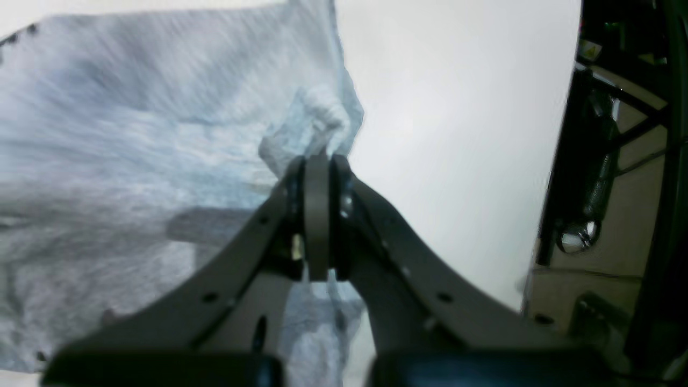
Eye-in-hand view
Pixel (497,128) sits 290 mm from the camera.
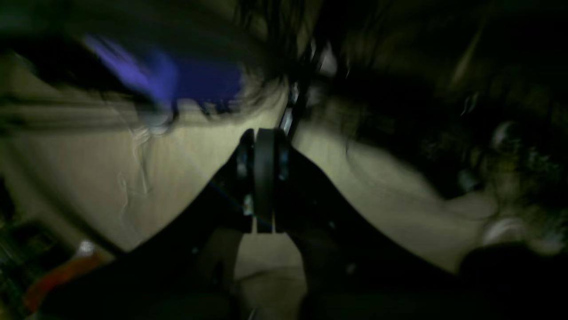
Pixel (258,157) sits 88 mm from the camera.
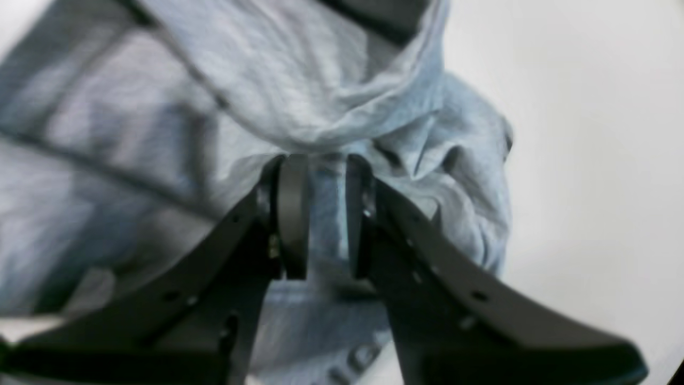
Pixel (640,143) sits 208 mm from the camera.
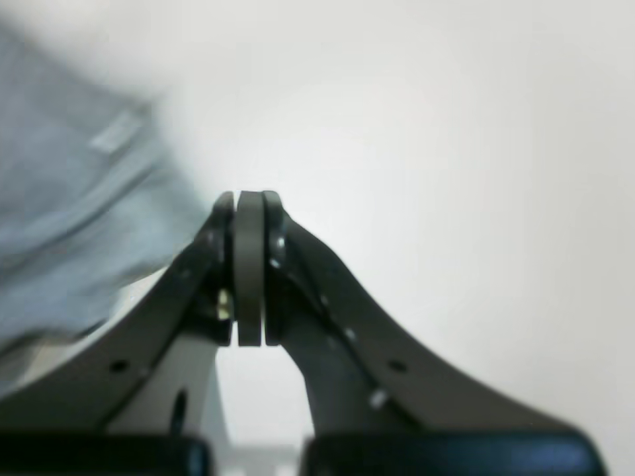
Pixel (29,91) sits 191 mm from the camera.
